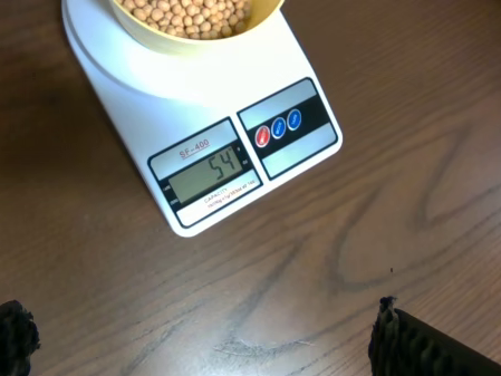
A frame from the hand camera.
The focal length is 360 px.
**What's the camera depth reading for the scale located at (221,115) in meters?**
about 0.255 metres

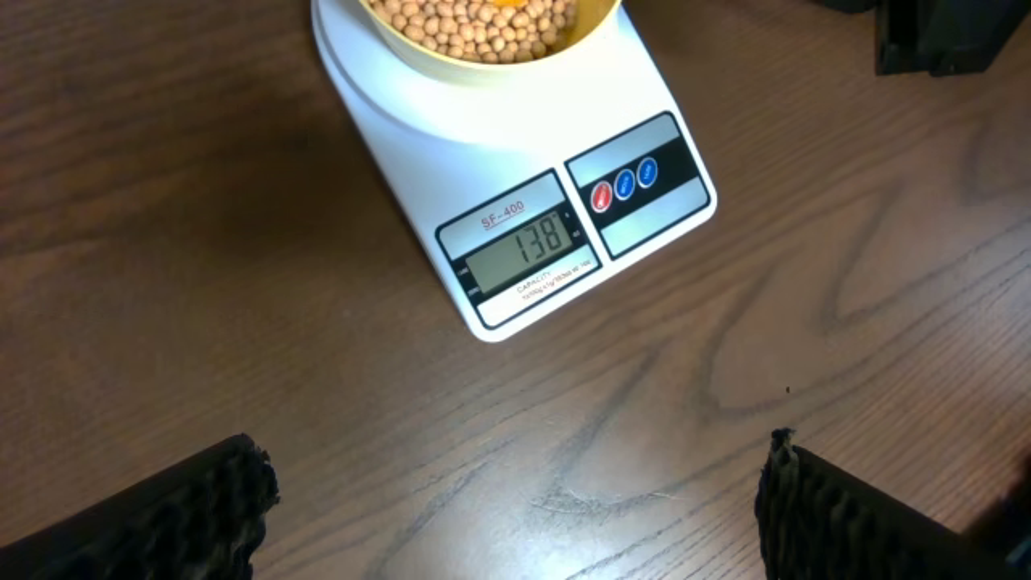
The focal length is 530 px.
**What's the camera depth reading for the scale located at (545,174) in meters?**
about 0.255 metres

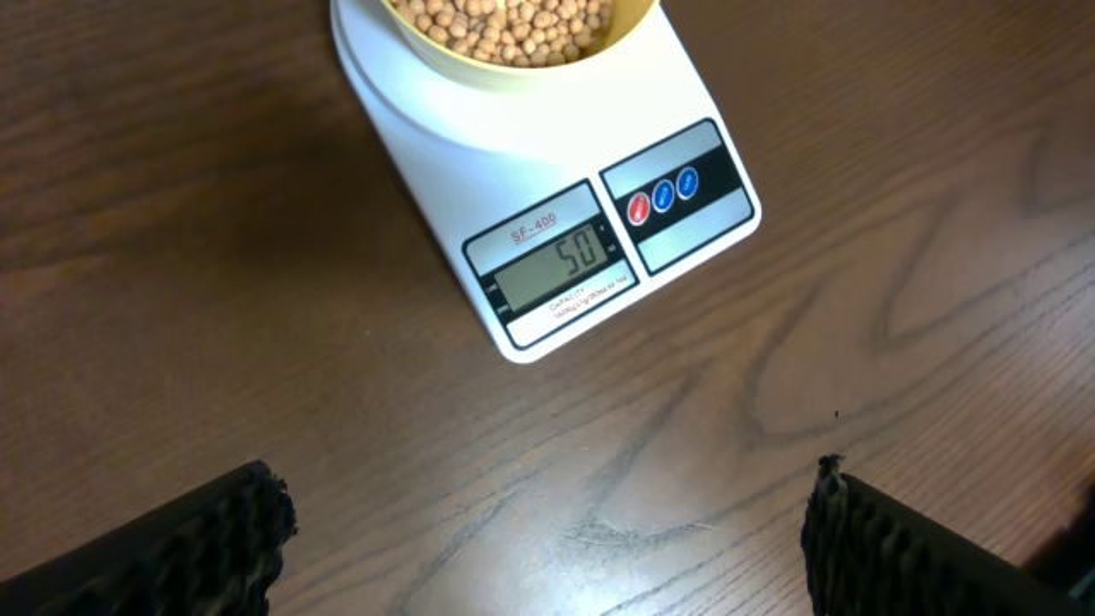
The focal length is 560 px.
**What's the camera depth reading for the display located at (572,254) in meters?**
about 0.254 metres

